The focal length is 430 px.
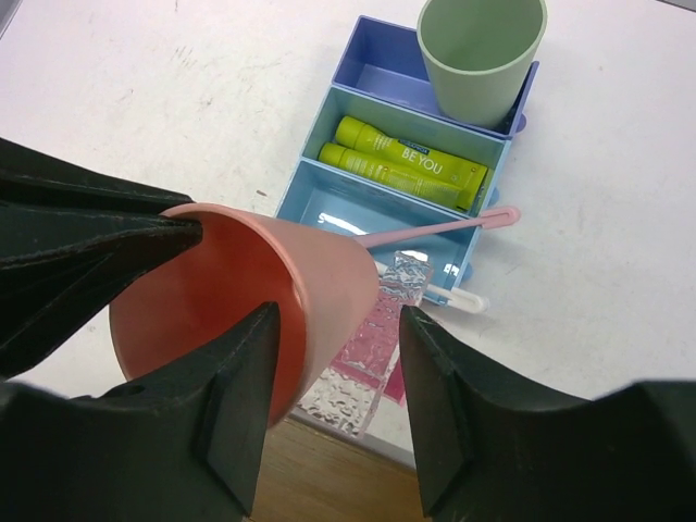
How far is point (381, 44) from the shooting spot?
418 mm

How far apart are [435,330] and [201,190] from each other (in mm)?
402

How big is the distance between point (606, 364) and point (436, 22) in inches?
13.24

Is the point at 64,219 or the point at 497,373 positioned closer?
the point at 497,373

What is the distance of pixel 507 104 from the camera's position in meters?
0.345

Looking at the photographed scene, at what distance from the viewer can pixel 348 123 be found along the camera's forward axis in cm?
41.8

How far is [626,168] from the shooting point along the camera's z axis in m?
0.417

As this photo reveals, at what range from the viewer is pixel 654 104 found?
0.423 meters

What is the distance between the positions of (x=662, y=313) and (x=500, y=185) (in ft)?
0.626

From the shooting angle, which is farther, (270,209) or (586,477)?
(270,209)

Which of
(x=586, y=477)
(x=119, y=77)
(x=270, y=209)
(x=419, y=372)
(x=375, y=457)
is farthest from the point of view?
(x=119, y=77)

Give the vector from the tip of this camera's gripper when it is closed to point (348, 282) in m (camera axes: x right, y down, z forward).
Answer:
(0.004, -0.009, 0.037)

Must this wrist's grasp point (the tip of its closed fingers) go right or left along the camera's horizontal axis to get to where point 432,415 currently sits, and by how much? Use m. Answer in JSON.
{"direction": "right", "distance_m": 0.022}

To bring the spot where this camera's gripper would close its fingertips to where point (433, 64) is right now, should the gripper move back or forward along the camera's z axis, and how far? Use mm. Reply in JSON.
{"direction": "forward", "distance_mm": 156}

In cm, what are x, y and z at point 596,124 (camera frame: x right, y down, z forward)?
(25.2, -13.6, 42.6)

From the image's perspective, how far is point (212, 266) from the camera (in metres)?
0.197

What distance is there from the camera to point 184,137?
0.473 meters

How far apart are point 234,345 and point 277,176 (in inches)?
14.65

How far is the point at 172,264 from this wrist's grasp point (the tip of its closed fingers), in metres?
0.081

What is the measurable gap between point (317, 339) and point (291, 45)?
1.416 ft

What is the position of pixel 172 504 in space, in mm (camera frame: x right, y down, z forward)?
(-26, 37, 64)

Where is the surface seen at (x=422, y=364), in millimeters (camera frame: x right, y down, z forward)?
(19, 26, 105)

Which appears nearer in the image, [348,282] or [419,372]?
[419,372]

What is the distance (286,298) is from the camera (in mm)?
229

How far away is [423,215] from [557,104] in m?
0.194

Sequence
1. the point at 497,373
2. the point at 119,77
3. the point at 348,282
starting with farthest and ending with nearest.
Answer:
the point at 119,77 > the point at 348,282 > the point at 497,373

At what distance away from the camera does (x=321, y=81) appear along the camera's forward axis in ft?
1.526
